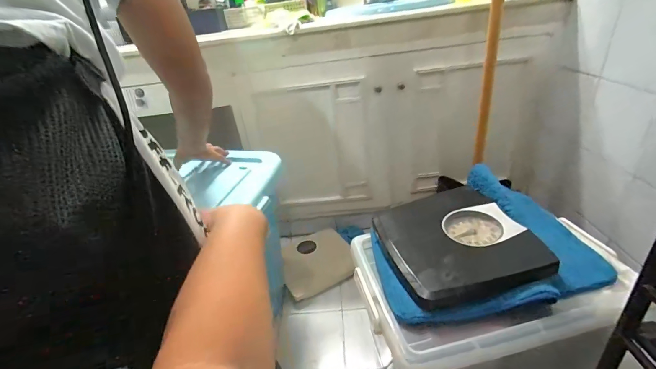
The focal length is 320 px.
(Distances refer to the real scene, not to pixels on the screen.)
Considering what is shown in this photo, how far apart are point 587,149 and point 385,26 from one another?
69.6cm

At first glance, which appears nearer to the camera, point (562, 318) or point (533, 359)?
point (562, 318)

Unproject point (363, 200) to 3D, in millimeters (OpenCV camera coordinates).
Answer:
(135, 61, 1222)

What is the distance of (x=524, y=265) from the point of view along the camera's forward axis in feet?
2.055

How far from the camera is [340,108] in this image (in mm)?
1085

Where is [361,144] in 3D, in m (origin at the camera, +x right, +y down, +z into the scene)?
(0.118, -0.140, 1.143)

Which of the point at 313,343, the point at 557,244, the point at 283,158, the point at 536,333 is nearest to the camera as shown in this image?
the point at 536,333

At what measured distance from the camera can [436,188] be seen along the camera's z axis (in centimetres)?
117.1

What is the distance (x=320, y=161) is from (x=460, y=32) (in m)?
0.604

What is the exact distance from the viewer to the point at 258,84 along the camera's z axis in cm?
108.6

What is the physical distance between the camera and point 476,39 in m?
0.907

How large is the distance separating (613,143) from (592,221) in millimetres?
236

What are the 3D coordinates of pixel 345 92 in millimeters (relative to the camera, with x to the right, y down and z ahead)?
(56, -296, 1048)

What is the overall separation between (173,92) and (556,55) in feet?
3.580

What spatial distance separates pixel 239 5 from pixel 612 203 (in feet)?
4.522

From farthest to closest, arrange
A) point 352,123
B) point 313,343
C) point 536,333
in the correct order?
point 352,123, point 313,343, point 536,333

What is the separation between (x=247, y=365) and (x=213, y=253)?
0.106m

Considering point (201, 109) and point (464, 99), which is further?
point (464, 99)

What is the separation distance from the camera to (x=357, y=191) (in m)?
1.217

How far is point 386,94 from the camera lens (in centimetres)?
106.4

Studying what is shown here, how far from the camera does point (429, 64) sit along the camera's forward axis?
99.6 centimetres

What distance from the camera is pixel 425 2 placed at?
1.109m

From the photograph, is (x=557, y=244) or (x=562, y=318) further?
(x=557, y=244)
